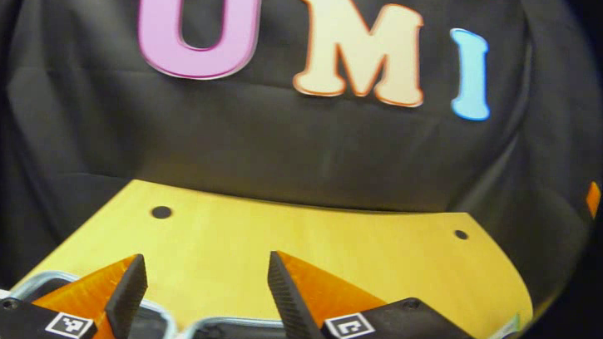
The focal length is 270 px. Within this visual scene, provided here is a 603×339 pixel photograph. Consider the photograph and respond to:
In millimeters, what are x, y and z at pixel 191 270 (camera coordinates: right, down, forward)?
(-171, 200, 394)

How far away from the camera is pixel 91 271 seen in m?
0.305

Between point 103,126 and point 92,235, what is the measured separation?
327 millimetres

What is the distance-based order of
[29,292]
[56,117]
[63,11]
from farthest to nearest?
[56,117], [63,11], [29,292]

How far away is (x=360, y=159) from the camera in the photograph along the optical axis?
0.645m

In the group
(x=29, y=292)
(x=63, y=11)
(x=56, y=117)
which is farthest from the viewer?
(x=56, y=117)

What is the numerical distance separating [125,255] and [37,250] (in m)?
0.568

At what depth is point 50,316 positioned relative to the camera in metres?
0.045

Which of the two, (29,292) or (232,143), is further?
(232,143)

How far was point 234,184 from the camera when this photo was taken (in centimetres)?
64.4

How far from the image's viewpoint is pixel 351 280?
0.459 meters

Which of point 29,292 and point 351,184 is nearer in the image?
point 29,292

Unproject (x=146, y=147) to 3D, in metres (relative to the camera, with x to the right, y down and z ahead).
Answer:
(-0.375, -0.059, 0.569)

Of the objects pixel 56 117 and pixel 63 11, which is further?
pixel 56 117

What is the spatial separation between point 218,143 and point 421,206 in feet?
2.010

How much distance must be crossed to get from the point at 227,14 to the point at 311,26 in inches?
6.97

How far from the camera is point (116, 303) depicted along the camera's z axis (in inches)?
2.86

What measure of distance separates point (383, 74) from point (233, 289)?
57.5 cm

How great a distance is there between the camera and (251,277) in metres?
0.416

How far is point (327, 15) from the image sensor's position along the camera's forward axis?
19.10 inches

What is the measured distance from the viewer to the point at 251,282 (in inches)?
16.01

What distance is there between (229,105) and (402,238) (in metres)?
0.544

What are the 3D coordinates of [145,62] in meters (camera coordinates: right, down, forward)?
(-0.330, -0.272, 0.467)
